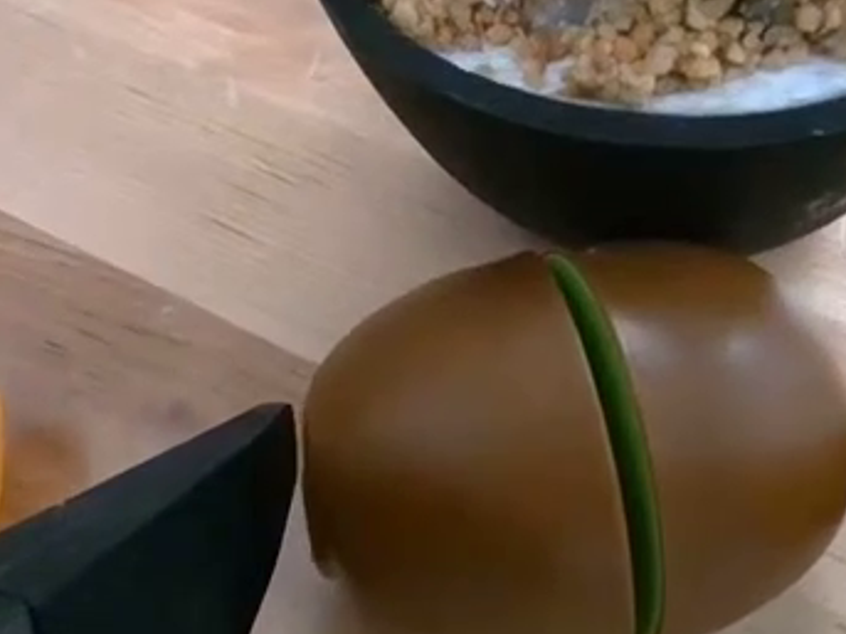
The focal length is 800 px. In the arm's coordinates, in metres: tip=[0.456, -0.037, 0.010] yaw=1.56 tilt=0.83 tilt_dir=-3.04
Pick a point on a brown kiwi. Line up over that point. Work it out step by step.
Brown kiwi: at (580, 452)
Going straight down, the gripper lands at: (602, 434)
Offset right in the image ≈ -0.001 m
Offset up in the image ≈ -0.011 m
Image right, in the arm's axes = (cos(yaw), sin(yaw)) = (cos(1.56), sin(1.56)) = (0.011, 1.000)
Image up, in the arm's axes = (-sin(yaw), cos(yaw)) = (-1.000, 0.011)
Move = offset right · image right + offset up · image up = -0.001 · (0.011, 1.000) + (-0.011) · (-1.000, 0.011) = (0.011, -0.001) m
Goal = tip + move = (0.456, -0.037) + (0.011, -0.001) = (0.467, -0.038) m
Length of the move = √(0.011² + (-0.001)²) = 0.011 m
Already lined up (within 0.02 m)? 0.011 < 0.02, so yes
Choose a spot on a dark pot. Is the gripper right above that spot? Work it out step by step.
Dark pot: at (691, 99)
Going straight down, the gripper lands at: (602, 434)
Offset right in the image ≈ 0.012 m
Offset up in the image ≈ 0.022 m
Image right, in the arm's axes = (cos(yaw), sin(yaw)) = (cos(1.56), sin(1.56)) = (0.011, 1.000)
Image up, in the arm's axes = (-sin(yaw), cos(yaw)) = (-1.000, 0.011)
Move = offset right · image right + offset up · image up = 0.012 · (0.011, 1.000) + 0.022 · (-1.000, 0.011) = (-0.022, 0.012) m
Goal = tip + move = (0.456, -0.037) + (-0.022, 0.012) = (0.434, -0.025) m
Length of the move = √((-0.022)² + 0.012²) = 0.025 m
Lined up (within 0.02 m)? 0.025 ≥ 0.02, so no
